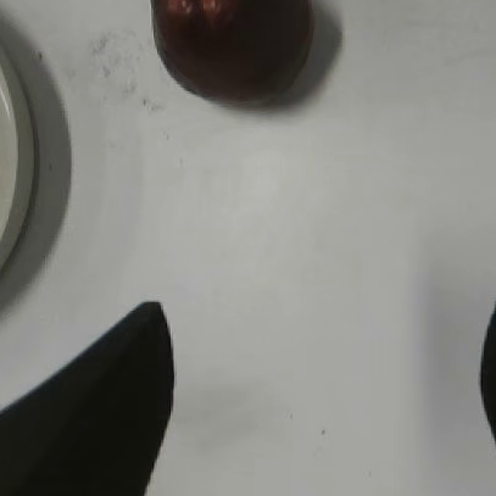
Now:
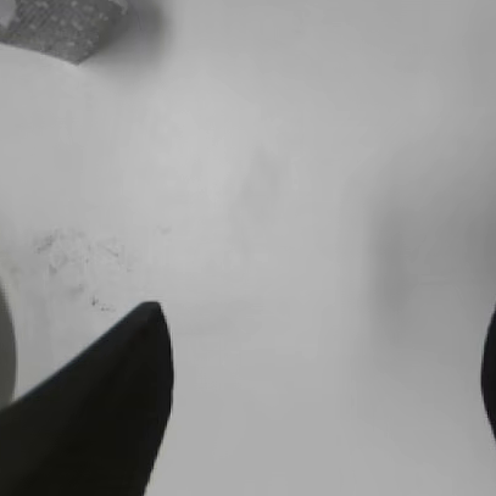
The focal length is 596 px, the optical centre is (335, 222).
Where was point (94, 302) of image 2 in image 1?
[145, 101]
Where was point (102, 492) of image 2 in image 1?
on the gripper
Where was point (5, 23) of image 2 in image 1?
out of view
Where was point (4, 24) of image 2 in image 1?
out of view
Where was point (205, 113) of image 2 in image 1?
out of view
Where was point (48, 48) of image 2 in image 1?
out of view
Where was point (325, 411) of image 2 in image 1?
[380, 203]
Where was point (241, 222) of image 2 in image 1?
hidden
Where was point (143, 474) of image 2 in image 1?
on the gripper
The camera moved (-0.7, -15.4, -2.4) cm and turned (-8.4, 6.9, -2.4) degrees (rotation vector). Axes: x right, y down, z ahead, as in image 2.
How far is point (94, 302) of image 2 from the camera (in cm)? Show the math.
Match in image 1: (145, 101)
Lens distortion: small
Corrected for the turn = (145, 101) rotated by (8.4, -6.9, 2.4) degrees = (59, -12)
Disparity in y = -12 - 302 = -314 px
Pixels from centre = -12 - 222 = -234 px
Depth = (focal length * move down - pixels from centre * move ahead) / disparity = (596 * (-15.4) - (-234) * (-2.4)) / (-314) = (-9178.4 - 561.6) / (-314) = -9740 / (-314) = 31.0 cm
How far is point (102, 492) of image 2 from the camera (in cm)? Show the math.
Match in image 1: it moves with the camera, so can't triangulate
Depth by eye ~ 8.6 cm
